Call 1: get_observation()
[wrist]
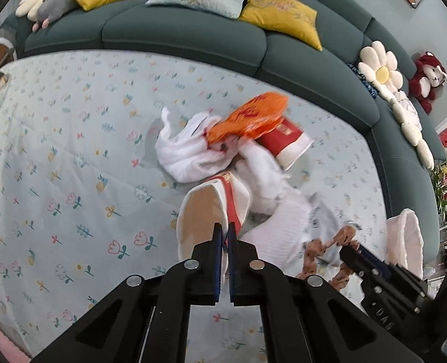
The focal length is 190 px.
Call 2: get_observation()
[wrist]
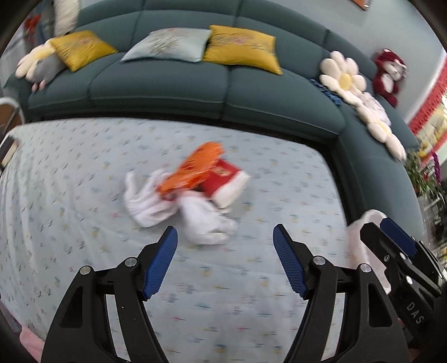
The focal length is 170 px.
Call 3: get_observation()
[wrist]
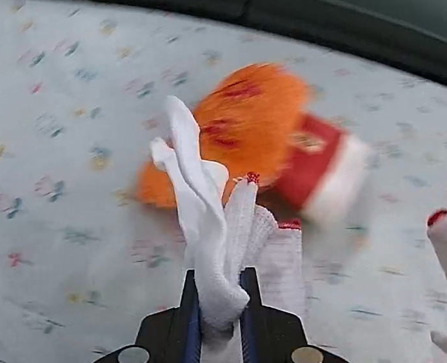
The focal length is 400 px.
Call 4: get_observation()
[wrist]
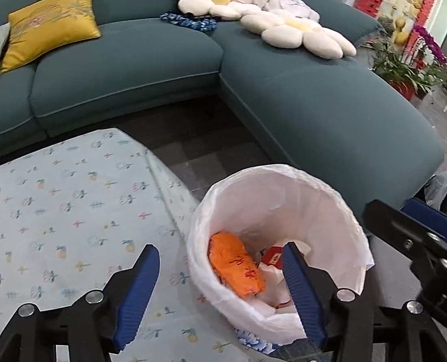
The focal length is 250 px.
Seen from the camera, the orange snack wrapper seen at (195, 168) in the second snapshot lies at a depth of 261 millimeters.
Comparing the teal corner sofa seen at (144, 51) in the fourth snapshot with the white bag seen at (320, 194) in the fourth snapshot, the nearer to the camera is the white bag.
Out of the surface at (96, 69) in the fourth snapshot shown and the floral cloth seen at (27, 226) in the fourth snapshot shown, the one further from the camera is the surface at (96, 69) in the fourth snapshot shown.
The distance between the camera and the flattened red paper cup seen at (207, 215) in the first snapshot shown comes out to 126 millimeters.
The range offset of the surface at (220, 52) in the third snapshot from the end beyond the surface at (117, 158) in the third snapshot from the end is 414 millimeters.
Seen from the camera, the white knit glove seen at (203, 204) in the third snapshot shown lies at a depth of 107 millimeters.
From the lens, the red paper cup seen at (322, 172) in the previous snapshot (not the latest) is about 259 millimeters away.
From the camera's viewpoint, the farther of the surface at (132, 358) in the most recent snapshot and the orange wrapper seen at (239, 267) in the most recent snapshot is the orange wrapper seen at (239, 267) in the most recent snapshot.
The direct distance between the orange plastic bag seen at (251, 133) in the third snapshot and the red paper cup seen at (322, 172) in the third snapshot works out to 58 millimeters.
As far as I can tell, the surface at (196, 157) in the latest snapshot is 1014 millimeters from the camera.
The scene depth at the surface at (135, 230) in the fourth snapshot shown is 317 millimeters.
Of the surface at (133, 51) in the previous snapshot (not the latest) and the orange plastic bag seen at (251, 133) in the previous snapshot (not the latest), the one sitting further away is the surface at (133, 51) in the previous snapshot (not the latest).
